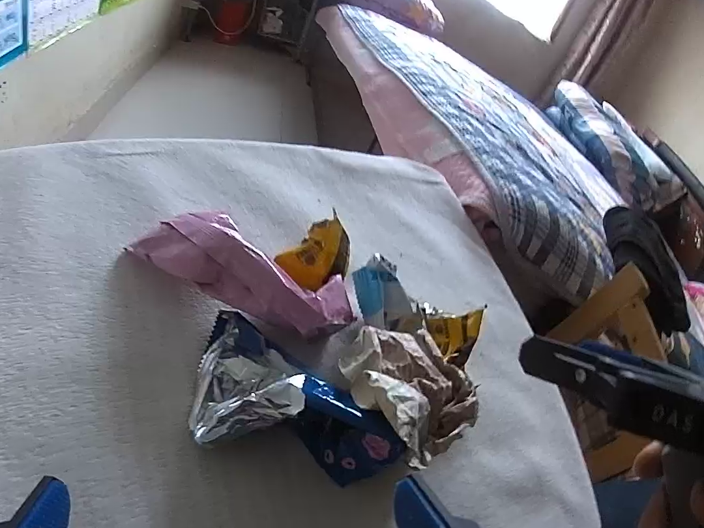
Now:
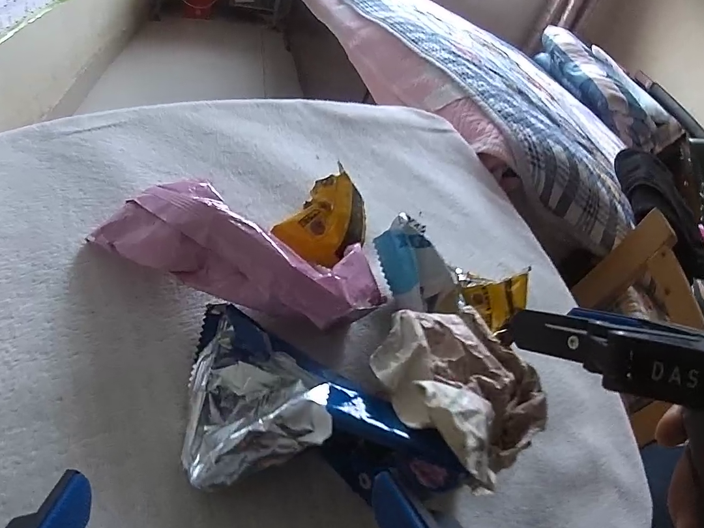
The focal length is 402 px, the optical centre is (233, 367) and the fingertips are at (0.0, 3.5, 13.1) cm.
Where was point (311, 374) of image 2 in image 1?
[294, 368]
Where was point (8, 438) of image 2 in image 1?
[50, 395]
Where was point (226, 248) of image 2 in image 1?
[239, 269]
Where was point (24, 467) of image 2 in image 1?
[62, 419]
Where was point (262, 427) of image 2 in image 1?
[253, 398]
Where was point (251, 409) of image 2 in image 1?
[245, 391]
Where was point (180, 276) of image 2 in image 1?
[201, 286]
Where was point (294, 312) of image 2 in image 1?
[285, 322]
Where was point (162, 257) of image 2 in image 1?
[189, 270]
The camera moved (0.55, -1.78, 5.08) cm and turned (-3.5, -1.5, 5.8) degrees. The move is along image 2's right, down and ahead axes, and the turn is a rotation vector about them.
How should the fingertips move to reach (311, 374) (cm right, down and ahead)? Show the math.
Match in image 1: (294, 368)
Lens distortion: small
Without the rotation = (294, 368) rotated by (3.5, 1.5, -5.8) degrees = (303, 337)
Parallax in y = 337 - 374 = -37 px
Pixels from centre = 337 - 367 = -30 px
Depth = (focal length * move down - pixels from centre * move ahead) / parallax = (402 * (-1.78) - (-30) * 5.08) / (-37) = (-715.56 - (-152.4)) / (-37) = -563.16 / (-37) = 15.2 cm
Right of the camera = (x - centre x) * depth / focal length = (311 - 233) * 15.2 / 402 = 2.9 cm
Down from the camera = (y - centre y) * depth / focal length = (374 - 367) * 15.2 / 402 = 0.3 cm
Offset = (right, down, depth) - fingertips = (2.9, 0.3, 15.2) - (0.0, 3.5, 13.1) = (2.9, -3.2, 2.1) cm
Between the fingers? no
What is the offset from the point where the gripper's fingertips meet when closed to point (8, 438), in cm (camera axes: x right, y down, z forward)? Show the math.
Match in image 1: (50, 395)
Lens distortion: too large to triangulate
Depth ≈ 15.0 cm
Right of the camera ≈ -9.6 cm
Down from the camera ≈ 3.0 cm
Offset = (right, down, depth) - fingertips = (-9.6, 3.0, 15.0) - (0.0, 3.5, 13.1) = (-9.6, -0.5, 1.9) cm
Between the fingers? no
